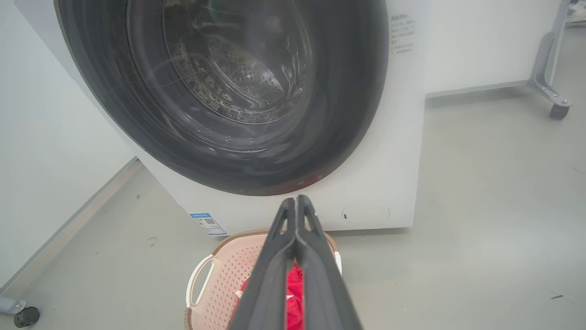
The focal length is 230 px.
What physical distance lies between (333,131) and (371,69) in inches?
4.14

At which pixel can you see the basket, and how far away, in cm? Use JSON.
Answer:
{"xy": [229, 270], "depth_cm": 43.2}

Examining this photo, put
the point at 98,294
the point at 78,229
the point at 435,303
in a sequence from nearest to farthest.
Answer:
the point at 435,303 → the point at 98,294 → the point at 78,229

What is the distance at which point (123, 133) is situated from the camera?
16.26 inches

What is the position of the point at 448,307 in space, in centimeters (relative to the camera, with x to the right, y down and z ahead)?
(29.3, 23.2, 41.1)

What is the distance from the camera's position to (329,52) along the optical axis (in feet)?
0.952

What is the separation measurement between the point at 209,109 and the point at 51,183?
1.029m

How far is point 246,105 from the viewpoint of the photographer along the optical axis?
46.0 cm

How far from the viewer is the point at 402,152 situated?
415mm

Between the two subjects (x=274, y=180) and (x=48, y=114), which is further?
(x=48, y=114)

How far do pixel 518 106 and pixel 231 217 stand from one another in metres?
1.060

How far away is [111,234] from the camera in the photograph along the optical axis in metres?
0.945

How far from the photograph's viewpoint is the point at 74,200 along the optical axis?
1.038 metres

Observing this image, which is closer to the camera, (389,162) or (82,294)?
(389,162)

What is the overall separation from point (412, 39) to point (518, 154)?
1.982 ft

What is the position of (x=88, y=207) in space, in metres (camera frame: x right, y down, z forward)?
(-1.012, 0.118, 1.091)

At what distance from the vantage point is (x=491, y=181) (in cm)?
58.6

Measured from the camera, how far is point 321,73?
1.022 feet
